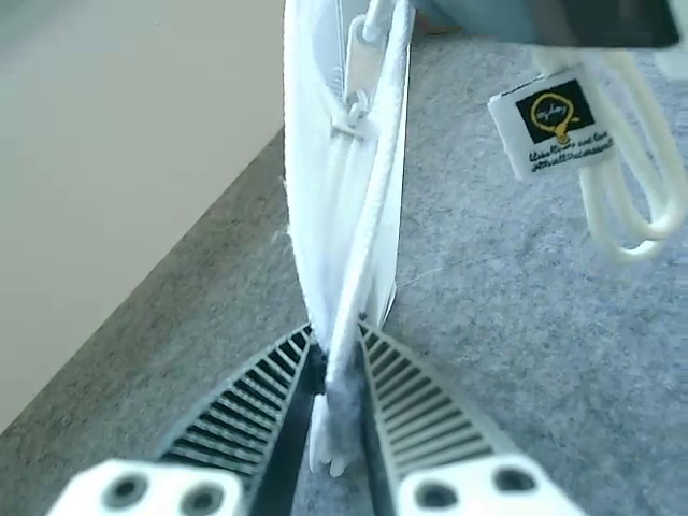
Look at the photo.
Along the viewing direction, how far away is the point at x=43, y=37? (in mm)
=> 368 mm
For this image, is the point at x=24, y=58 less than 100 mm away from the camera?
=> nope
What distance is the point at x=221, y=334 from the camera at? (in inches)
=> 14.1 in
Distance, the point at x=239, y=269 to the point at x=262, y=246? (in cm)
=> 2.7 cm
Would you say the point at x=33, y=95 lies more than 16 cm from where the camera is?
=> yep
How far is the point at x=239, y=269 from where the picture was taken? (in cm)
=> 39.9 cm
